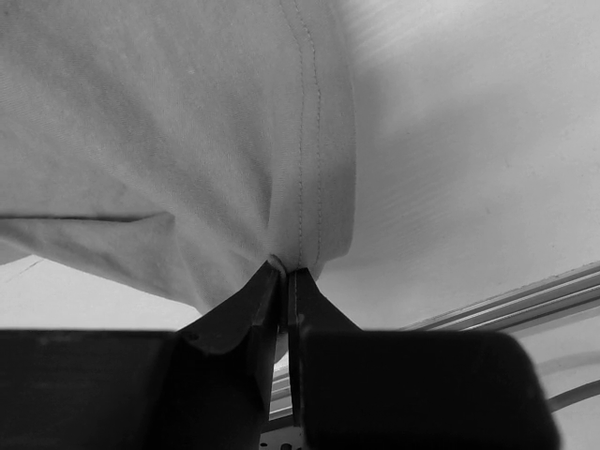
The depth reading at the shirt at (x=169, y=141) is 0.17 m.
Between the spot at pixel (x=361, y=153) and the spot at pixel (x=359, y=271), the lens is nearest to the spot at pixel (x=361, y=153).
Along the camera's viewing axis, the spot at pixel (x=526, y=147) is 0.17 m out.
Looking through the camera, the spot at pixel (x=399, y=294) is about 0.23 m away.
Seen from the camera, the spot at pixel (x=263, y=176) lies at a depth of 0.18 m.
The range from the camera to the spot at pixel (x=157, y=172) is 0.18 m.
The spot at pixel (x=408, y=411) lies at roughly 0.03 m from the camera.
